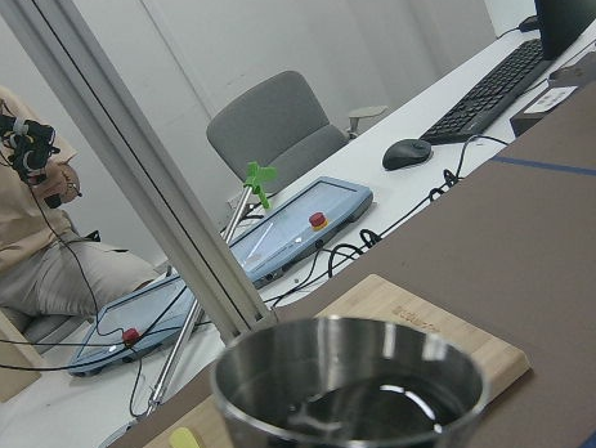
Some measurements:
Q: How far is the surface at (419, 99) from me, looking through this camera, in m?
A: 1.539 m
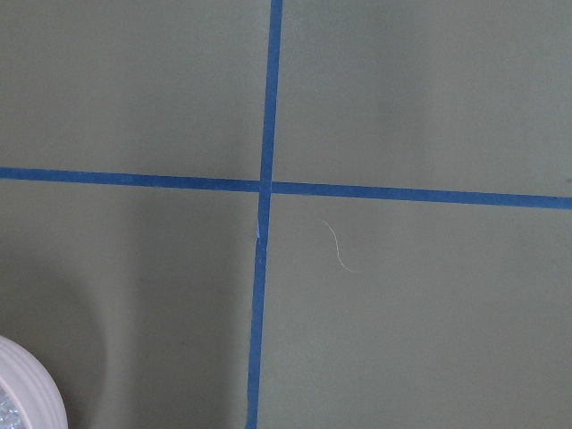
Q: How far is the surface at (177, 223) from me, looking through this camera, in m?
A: 0.360 m
